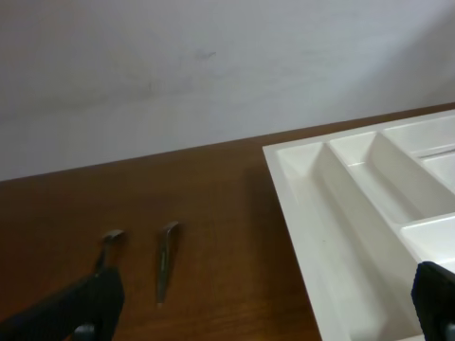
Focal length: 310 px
Query: How far is the white cutlery tray at column 379, row 214 in front of your fingers, counting only the gripper's forward direction in mm? Answer in JSON.
Result: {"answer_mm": 177}
Query: Checking alignment with the white cutlery tray at column 379, row 214: does the arm go left or right? Answer in JSON.
Result: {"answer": "right"}
